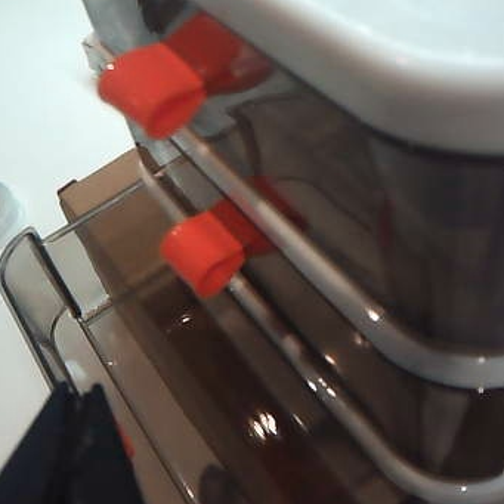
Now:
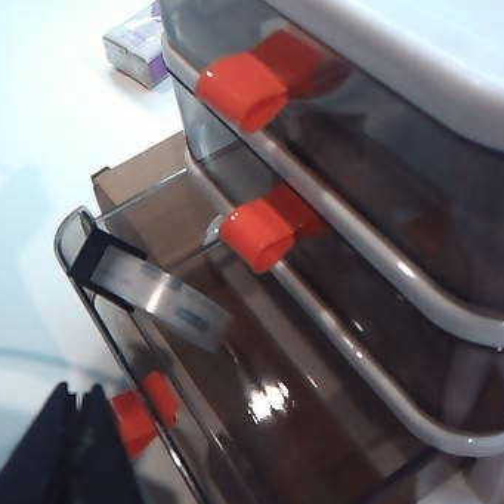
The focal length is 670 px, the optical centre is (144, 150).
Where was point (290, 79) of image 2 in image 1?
[206, 71]
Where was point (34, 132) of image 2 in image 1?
[15, 147]
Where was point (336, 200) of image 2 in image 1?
[272, 211]
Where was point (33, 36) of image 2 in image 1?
[15, 47]
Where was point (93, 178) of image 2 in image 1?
[60, 192]
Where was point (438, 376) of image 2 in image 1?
[412, 417]
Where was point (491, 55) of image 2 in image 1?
[410, 20]
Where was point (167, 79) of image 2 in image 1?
hidden
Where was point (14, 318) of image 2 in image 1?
out of view
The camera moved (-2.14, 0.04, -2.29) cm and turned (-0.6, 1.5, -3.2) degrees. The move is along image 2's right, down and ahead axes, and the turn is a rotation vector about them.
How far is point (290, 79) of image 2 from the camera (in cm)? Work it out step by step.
Match in image 1: (206, 71)
Lens distortion: small
With the camera's turn undone = (206, 71) rotated by (0.6, -1.5, 3.2) degrees = (193, 67)
Disparity in x = 193 - 290 = -97 px
Pixels from centre = 193 - 144 = 49 px
Depth = (focal length × move right - pixels from centre × move ahead) / disparity = (670 × (-2.14) - 49 × (-2.29)) / (-97) = (-1433.8 - (-112.21)) / (-97) = -1321.59 / (-97) = 13.6 cm
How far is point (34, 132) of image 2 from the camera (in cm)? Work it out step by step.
Match in image 1: (15, 147)
Lens distortion: small
With the camera's turn undone = (15, 147) rotated by (0.6, -1.5, 3.2) degrees = (-3, 132)
Disparity in x = -3 - 34 = -37 px
Pixels from centre = -3 - 144 = -147 px
Depth = (focal length × move right - pixels from centre × move ahead) / disparity = (670 × (-2.14) - (-147) × (-2.29)) / (-37) = (-1433.8 - 336.63) / (-37) = -1770.43 / (-37) = 47.8 cm
